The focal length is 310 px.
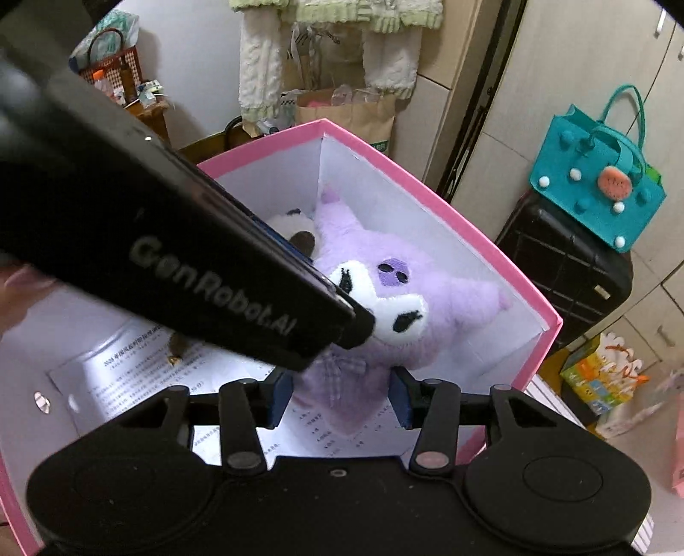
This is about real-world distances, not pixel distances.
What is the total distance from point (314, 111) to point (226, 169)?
0.799 meters

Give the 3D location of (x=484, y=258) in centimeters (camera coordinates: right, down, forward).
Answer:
(8.7, -2.3, 17.0)

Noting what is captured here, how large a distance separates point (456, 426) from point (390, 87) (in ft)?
3.661

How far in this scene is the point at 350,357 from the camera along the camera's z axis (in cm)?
14.0

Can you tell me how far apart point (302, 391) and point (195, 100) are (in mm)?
1429

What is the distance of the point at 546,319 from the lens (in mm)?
150

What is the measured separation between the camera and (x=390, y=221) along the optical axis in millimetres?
218

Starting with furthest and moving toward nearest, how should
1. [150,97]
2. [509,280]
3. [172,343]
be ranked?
[150,97], [172,343], [509,280]

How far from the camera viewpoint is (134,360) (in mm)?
211

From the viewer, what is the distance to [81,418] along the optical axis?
0.577 ft

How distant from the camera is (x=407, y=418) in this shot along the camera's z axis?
3.91 inches

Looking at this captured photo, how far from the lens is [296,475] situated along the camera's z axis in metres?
0.054

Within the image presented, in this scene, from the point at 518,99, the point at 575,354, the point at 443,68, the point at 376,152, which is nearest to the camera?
the point at 376,152

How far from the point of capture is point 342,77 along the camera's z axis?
1.004 meters

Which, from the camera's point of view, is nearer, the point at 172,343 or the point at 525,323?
the point at 525,323

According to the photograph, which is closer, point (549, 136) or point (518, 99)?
point (549, 136)

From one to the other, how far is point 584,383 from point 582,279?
0.534 m

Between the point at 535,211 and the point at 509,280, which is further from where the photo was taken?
the point at 535,211

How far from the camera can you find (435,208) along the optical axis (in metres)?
0.182

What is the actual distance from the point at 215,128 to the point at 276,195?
4.492 feet

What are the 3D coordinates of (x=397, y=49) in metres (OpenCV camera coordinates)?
(0.196, -0.786, 0.770)

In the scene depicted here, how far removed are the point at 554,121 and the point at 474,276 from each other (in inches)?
22.45

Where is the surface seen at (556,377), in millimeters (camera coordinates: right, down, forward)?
(819, 298, 949)
